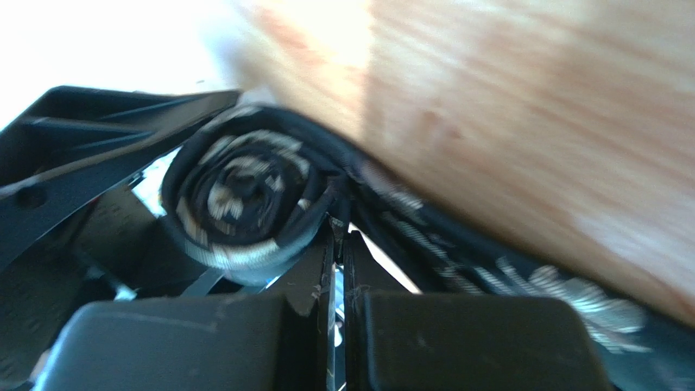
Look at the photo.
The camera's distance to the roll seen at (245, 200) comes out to 126 mm.
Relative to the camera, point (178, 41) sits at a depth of 164 mm.
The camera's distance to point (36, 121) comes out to 135 mm.
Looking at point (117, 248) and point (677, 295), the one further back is point (117, 248).
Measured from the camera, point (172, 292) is 172 mm away.
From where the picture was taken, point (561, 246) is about 76 mm away.
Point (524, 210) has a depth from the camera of 76 mm.
